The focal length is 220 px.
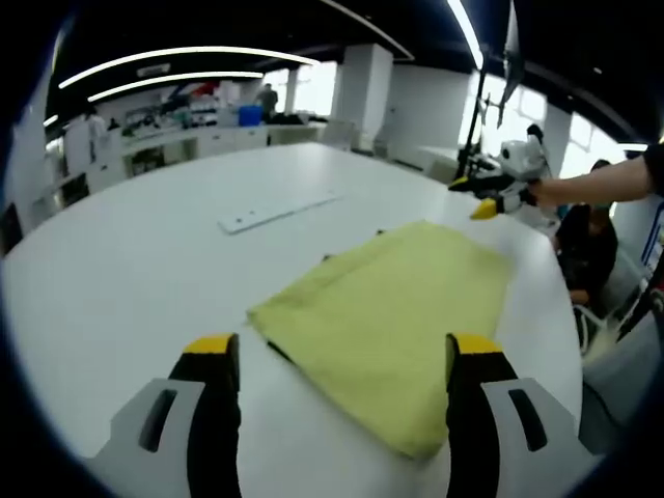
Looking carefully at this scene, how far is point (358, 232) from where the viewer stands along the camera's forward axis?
1.155 feet

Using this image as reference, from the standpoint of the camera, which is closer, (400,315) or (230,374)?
(230,374)

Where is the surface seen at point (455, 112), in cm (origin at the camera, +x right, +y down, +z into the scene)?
(229.9, -261.4, 339.1)

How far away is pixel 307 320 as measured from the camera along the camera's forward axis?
0.194m

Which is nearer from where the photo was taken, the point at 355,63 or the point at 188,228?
the point at 188,228

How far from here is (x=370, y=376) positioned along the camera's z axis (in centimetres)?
15.2

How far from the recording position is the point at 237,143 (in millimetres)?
1878

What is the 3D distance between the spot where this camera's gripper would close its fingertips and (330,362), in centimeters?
5.6

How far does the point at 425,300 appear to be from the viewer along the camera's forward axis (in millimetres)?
234

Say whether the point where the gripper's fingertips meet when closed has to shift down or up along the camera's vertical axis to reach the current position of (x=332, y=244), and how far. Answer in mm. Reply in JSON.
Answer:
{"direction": "up", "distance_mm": 49}

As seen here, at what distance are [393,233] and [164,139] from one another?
2452 mm

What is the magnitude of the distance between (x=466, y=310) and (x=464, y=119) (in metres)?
4.635

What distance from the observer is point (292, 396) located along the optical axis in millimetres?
134

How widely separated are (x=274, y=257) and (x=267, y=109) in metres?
4.377

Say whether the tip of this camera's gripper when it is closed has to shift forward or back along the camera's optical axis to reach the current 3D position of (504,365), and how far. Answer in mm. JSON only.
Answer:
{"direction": "back", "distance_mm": 58}

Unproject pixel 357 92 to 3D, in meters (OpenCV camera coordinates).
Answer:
(0.315, -2.852, 3.466)

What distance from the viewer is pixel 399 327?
0.651 ft

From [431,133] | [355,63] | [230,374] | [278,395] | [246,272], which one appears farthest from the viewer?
[431,133]

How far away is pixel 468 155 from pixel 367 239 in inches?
31.65

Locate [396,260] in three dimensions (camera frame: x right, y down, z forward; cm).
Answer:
(7.6, 2.3, 29.2)

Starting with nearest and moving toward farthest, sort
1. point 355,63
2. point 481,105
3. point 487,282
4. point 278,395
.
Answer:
point 278,395 → point 487,282 → point 481,105 → point 355,63

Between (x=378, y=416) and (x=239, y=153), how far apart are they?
94.8 cm

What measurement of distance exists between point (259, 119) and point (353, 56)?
280.8 cm

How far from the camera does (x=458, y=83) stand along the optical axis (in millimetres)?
3112

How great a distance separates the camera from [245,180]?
505 millimetres

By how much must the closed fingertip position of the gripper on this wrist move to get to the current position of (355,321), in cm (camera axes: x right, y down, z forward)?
(1.6, 2.3, 7.5)
